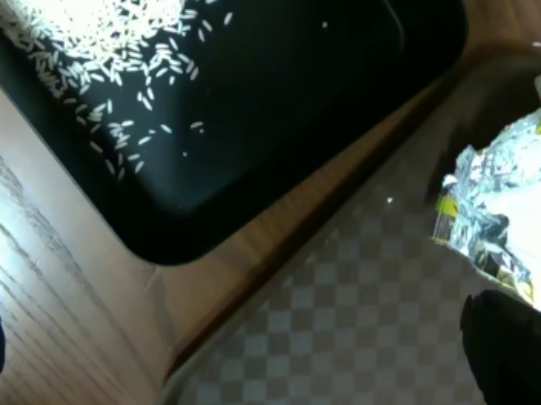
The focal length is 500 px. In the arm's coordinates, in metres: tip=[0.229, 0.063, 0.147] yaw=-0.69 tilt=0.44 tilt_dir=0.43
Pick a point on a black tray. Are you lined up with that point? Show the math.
Black tray: pixel (242, 174)
Where the gripper would land: (164, 190)
Gap right in the image: about 0.038 m
Gap up in the image: about 0.008 m
Image right, in the arm's axes = (cos(yaw), sin(yaw)) = (cos(-0.69), sin(-0.69)) = (0.771, -0.637)
Image up, in the arm's axes = (-sin(yaw), cos(yaw)) = (0.637, 0.771)
Move = gap right * image right + gap up * image up = 0.038 * (0.771, -0.637) + 0.008 * (0.637, 0.771) = (0.034, -0.018) m
Goal = tip + move = (0.229, 0.063) + (0.034, -0.018) = (0.263, 0.045) m
Distance to move = sqrt(0.034^2 + (-0.018)^2) = 0.038 m
Lined up (within 0.02 m)? 0.038 >= 0.02, so no
